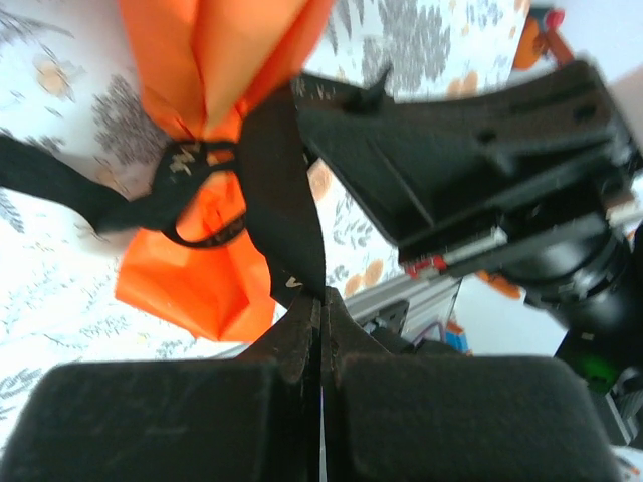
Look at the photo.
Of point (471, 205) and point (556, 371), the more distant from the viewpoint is point (471, 205).
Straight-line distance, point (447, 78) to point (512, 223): 13.9 inches.
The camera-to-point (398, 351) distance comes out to 18.6 inches.
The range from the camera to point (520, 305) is 27.3 inches.
